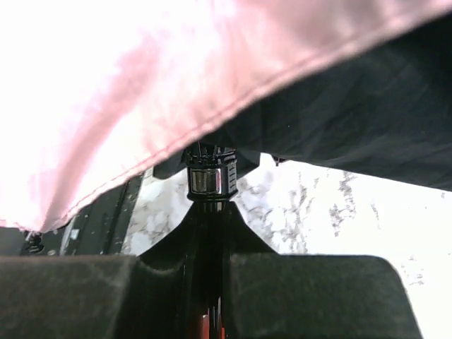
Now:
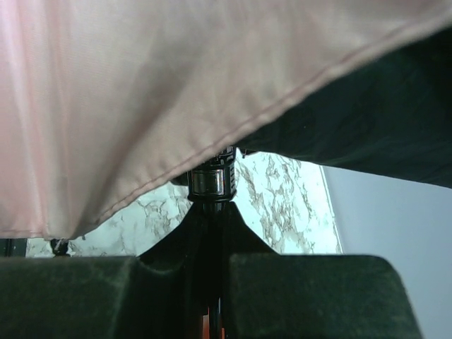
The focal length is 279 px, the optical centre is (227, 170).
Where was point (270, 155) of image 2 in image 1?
[406, 185]
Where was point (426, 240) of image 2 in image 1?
out of view
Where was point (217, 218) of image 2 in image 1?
on the gripper
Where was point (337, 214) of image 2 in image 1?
out of view
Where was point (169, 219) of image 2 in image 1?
[273, 231]
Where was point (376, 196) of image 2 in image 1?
out of view
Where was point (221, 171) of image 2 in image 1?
moved
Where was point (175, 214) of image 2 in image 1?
[280, 227]
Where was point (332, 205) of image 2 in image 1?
out of view
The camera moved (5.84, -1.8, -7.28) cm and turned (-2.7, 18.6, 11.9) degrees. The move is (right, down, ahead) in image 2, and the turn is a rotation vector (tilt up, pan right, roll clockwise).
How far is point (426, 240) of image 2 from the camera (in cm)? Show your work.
Match in image 1: out of view, so can't triangulate
Depth ≈ 56.2 cm
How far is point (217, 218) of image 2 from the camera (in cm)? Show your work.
Match in image 1: it moves with the camera, so can't triangulate
Depth ≈ 11.1 cm
